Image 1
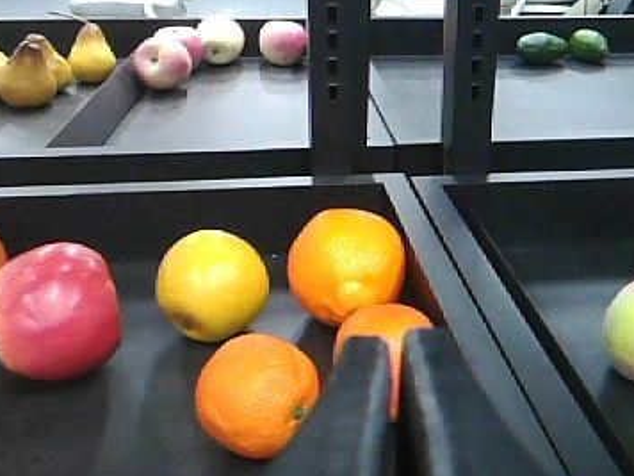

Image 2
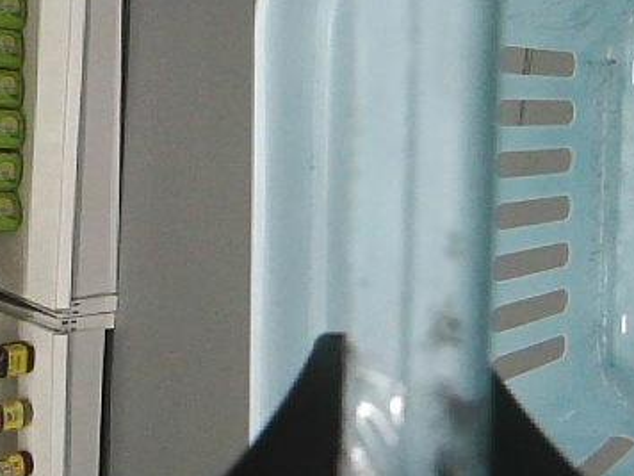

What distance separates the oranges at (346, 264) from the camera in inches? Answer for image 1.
26.0
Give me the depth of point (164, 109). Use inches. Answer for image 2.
82.0
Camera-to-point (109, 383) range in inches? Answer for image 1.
25.2
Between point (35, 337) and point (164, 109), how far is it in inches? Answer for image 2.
25.2
